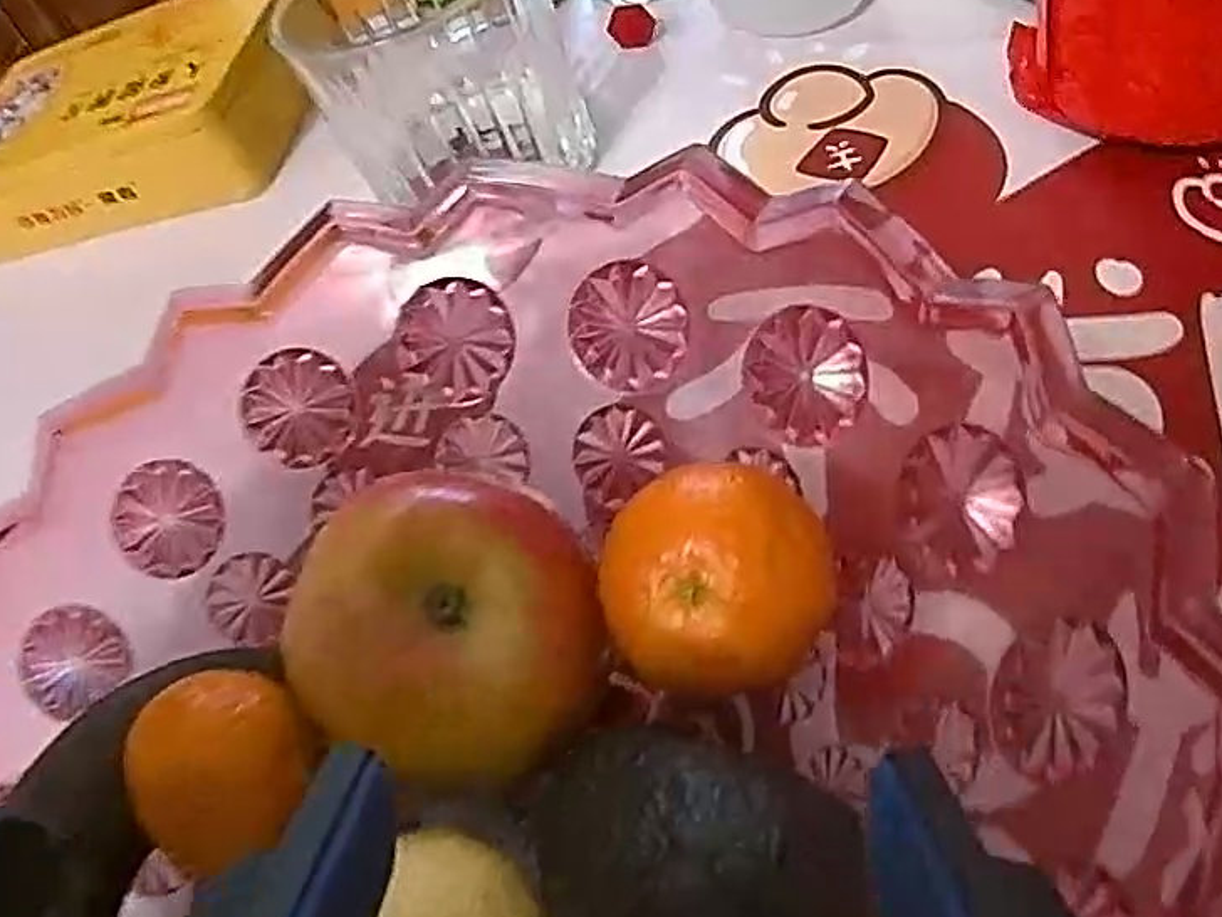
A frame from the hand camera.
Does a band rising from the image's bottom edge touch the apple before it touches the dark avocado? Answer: No.
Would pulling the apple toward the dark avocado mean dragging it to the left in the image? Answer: No.
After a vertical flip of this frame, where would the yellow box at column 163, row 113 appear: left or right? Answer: Left.
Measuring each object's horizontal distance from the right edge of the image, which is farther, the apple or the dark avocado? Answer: The apple.
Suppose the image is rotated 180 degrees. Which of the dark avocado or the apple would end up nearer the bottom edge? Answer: The apple.
